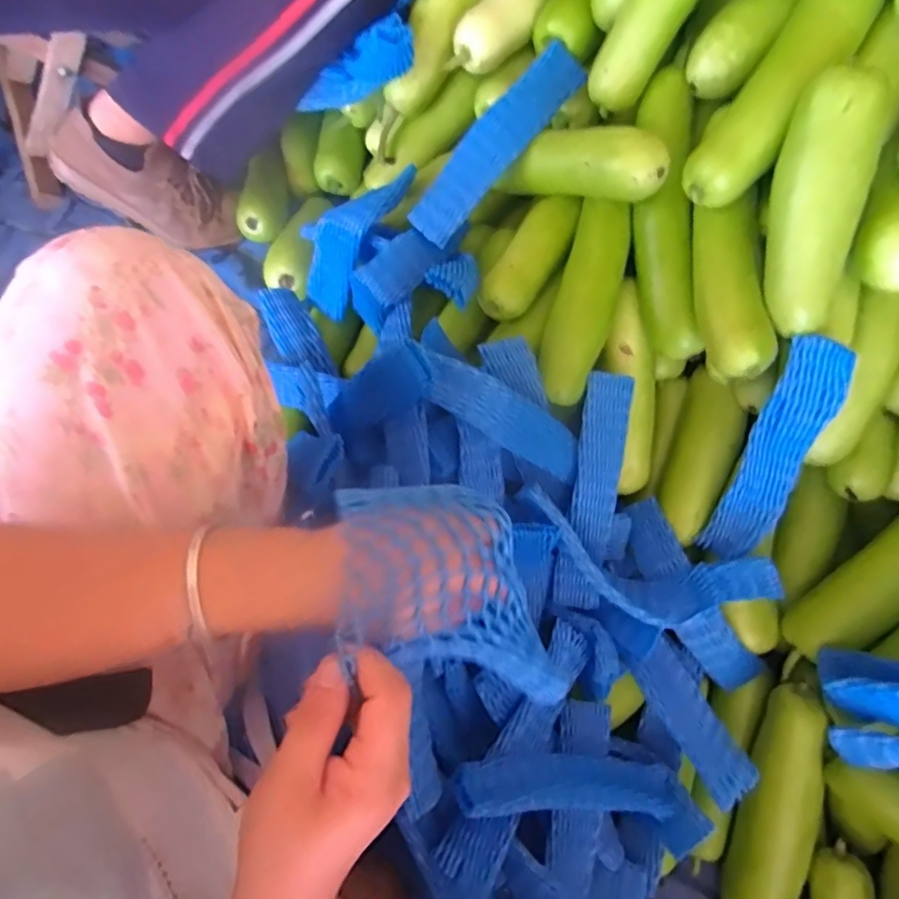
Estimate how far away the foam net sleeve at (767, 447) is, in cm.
53.5
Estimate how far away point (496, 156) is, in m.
0.574
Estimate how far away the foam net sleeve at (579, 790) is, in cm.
51.6
